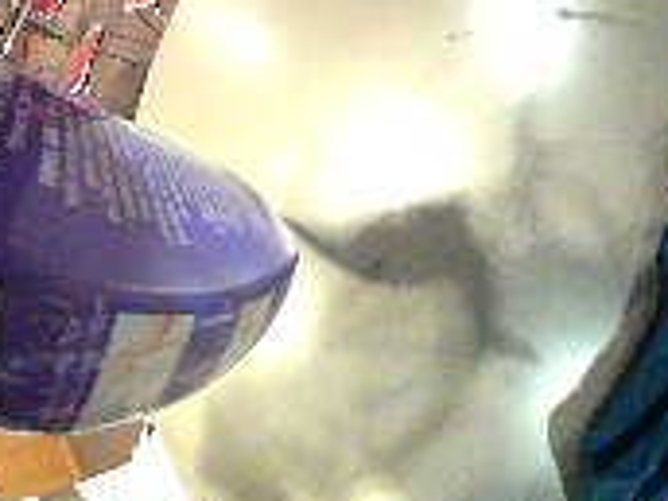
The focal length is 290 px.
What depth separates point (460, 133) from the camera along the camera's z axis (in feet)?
0.452

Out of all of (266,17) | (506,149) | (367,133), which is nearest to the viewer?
(506,149)

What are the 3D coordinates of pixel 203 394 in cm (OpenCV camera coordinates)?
(-8.3, 10.2, 17.9)

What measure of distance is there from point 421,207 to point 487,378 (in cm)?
8.8

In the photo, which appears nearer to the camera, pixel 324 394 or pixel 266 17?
pixel 324 394

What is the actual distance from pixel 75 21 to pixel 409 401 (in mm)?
3962

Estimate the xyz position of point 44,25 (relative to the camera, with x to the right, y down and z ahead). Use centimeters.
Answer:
(-288.4, -226.8, 141.9)

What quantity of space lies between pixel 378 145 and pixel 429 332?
0.096 metres

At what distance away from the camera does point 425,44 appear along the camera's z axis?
0.467 ft

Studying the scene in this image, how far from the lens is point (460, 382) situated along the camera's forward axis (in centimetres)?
13.5

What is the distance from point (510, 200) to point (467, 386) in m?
0.088

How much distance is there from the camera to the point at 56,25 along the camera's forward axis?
64.38 inches

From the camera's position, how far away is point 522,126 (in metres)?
0.128

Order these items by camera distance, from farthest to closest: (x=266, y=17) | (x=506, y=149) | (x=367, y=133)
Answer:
(x=266, y=17)
(x=367, y=133)
(x=506, y=149)

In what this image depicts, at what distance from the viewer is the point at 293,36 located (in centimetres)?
16.9

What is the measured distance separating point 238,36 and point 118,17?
8.720 feet

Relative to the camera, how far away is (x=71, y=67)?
100.7cm

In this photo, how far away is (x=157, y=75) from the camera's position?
21.4cm

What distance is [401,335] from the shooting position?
14.4 cm

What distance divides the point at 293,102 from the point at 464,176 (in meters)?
0.109

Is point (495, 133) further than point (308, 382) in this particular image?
No

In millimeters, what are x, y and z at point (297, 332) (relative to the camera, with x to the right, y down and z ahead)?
(-19, 46, 161)

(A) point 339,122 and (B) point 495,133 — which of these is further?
(A) point 339,122
